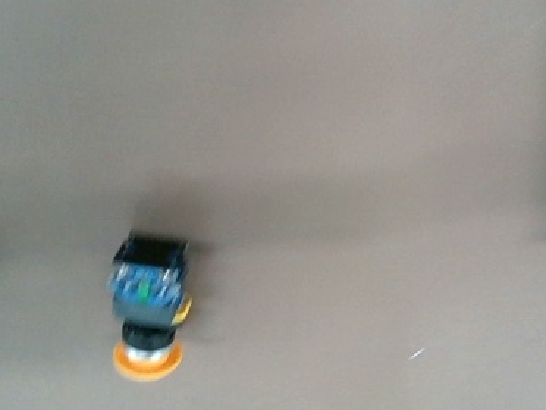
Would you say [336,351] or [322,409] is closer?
[336,351]

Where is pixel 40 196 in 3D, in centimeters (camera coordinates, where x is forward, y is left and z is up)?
(31.4, 12.1, 0.4)

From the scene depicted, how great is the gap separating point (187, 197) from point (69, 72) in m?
0.081

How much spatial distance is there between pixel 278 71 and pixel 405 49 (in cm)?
5.9

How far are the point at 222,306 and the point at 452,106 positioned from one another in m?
0.177

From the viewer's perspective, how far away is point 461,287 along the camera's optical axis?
31.9 centimetres

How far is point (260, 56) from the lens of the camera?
26.1cm

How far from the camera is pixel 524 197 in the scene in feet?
0.933

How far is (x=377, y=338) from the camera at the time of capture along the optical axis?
1.133 ft

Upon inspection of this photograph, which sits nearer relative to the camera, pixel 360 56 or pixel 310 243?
pixel 360 56

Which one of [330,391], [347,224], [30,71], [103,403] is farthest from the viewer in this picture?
[103,403]

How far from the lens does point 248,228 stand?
31.2 cm

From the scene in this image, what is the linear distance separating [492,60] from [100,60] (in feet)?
0.585

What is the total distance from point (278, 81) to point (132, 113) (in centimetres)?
7.3

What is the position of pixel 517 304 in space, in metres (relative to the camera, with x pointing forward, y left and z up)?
(0.322, -0.145, -0.059)

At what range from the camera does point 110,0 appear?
0.256 meters

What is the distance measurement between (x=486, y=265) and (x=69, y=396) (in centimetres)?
28.9

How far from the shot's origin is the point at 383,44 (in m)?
0.252

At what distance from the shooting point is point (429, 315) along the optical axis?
0.332m

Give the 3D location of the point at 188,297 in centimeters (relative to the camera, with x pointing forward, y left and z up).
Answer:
(33.4, 4.8, -5.3)

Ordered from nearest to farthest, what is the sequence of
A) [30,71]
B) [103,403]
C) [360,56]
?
1. [360,56]
2. [30,71]
3. [103,403]

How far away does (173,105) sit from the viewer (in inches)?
10.98

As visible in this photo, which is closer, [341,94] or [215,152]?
[341,94]
